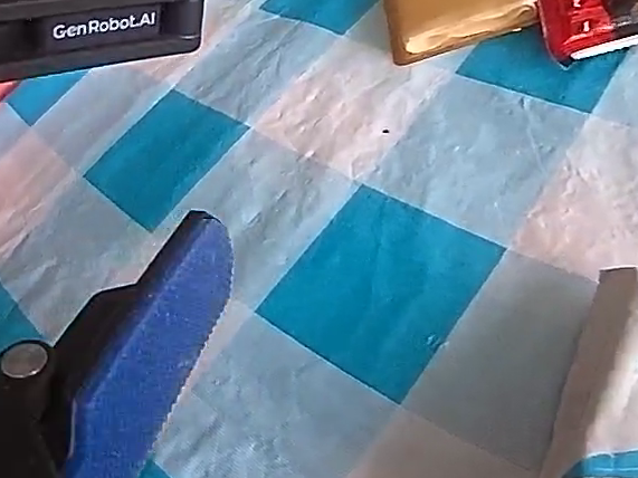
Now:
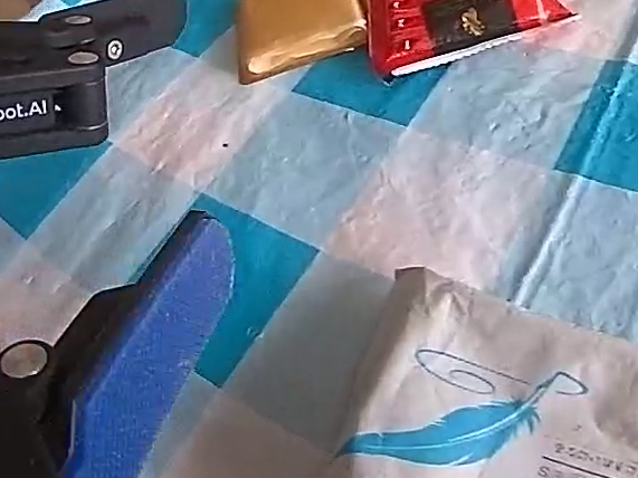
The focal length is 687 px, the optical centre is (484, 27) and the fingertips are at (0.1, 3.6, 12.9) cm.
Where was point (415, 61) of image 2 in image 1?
[595, 44]
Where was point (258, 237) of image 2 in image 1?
[433, 234]
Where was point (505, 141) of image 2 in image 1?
out of view
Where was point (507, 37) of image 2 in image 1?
out of view
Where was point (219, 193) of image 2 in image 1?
[383, 185]
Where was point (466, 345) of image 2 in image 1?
out of view
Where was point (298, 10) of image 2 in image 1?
out of view
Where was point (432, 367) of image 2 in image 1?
out of view
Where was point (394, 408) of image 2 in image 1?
[624, 425]
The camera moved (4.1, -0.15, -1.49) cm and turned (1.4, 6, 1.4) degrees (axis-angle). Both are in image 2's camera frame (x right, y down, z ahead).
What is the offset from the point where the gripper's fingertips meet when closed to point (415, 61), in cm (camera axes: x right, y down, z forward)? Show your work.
In image 1: (595, 44)
Lens distortion: small
With the camera's turn undone = (595, 44) rotated by (-1.4, -6, -1.4) degrees = (523, 59)
Disparity in x = 523 - 415 = 108 px
Pixels from centre = 523 - 484 = 39 px
Depth = (focal length × move right - pixels from centre × move ahead) / disparity = (687 × 4.1 - 39 × (-1.49)) / 108 = (2816.7 - (-58.11)) / 108 = 2874.81 / 108 = 26.6 cm
Right of the camera = (x - centre x) × depth / focal length = (415 - 484) × 26.6 / 687 = -2.7 cm
Down from the camera = (y - centre y) × depth / focal length = (61 - 27) × 26.6 / 687 = 1.3 cm
Offset = (right, down, depth) - fingertips = (-2.7, 1.3, 26.6) - (0.1, 3.6, 12.9) = (-2.8, -2.3, 13.7) cm
Would the fingertips close on that exact spot? no
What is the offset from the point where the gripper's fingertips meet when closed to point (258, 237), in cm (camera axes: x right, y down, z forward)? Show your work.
In image 1: (433, 234)
Lens distortion: too large to triangulate
Depth ≈ 21.3 cm
Right of the camera ≈ -7.6 cm
Down from the camera ≈ 7.0 cm
Offset = (right, down, depth) - fingertips = (-7.6, 7.0, 21.3) - (0.1, 3.6, 12.9) = (-7.7, 3.4, 8.4) cm
Would the fingertips close on that exact spot? no
